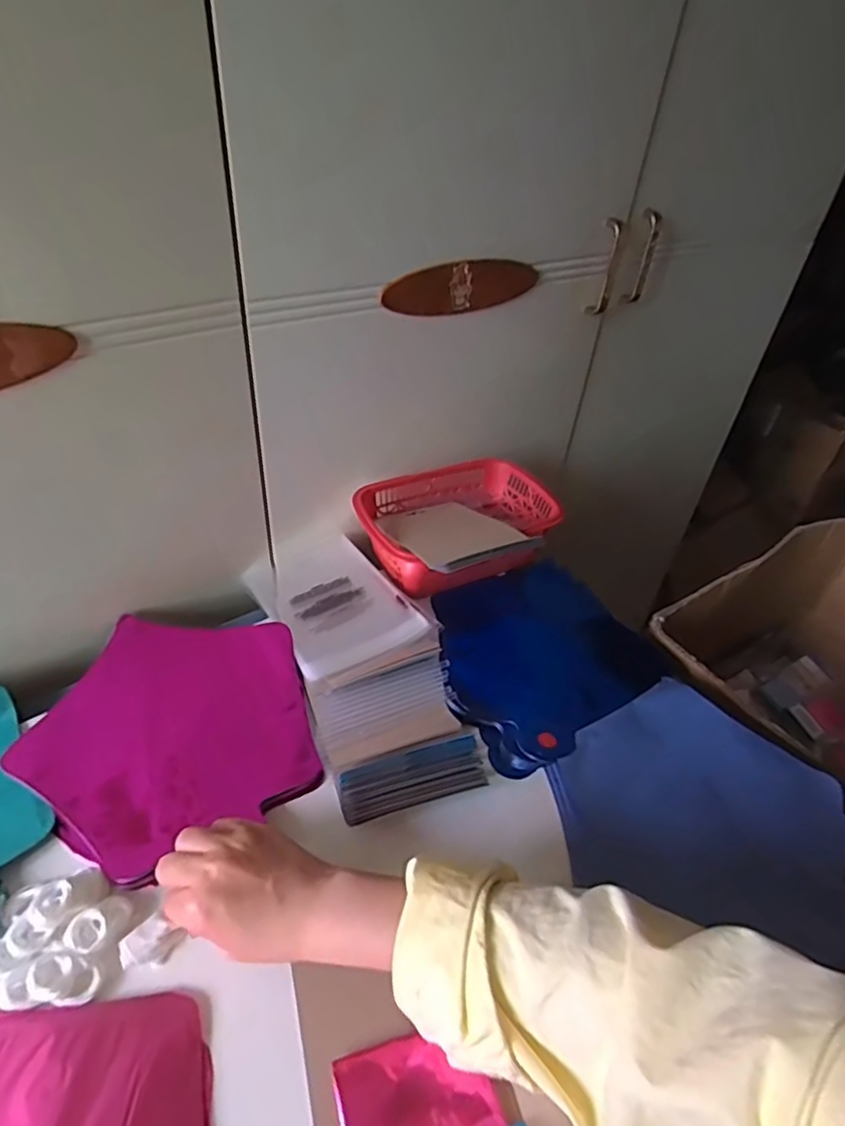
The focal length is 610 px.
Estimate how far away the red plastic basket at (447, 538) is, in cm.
70.4
